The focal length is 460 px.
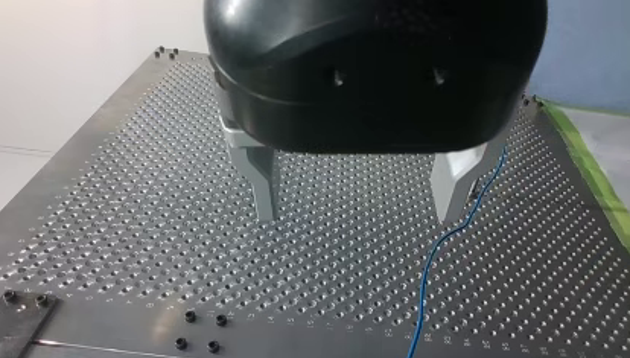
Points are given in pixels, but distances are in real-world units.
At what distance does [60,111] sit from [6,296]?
4.459ft

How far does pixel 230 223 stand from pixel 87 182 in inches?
7.89

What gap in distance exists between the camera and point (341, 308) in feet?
1.576

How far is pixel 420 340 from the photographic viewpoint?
458 millimetres

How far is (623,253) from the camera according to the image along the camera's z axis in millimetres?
603

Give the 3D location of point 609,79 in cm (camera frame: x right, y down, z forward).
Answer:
(72.4, -24.3, 113.8)

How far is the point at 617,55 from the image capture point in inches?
45.93

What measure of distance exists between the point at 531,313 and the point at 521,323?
2.4 centimetres

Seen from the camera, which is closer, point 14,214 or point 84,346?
point 84,346

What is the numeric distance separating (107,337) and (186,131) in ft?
1.247

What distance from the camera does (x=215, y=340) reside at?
43.4 cm

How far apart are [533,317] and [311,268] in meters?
0.248

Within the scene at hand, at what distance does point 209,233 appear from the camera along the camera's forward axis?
55.2 centimetres

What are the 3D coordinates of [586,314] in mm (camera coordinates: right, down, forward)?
(303, 151, 509)

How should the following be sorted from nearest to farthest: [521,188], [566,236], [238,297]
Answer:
[238,297] → [566,236] → [521,188]

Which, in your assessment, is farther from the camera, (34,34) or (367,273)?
(34,34)

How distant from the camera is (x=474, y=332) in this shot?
1.548 ft

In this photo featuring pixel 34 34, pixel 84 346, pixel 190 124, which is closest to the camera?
pixel 84 346

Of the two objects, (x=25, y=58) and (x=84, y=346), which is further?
(x=25, y=58)

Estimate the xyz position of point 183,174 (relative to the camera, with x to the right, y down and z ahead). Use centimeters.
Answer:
(-18.1, -0.6, 64.1)

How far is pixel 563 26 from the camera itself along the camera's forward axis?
1238 millimetres

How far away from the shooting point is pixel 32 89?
62.07 inches

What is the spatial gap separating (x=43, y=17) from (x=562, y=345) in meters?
1.584
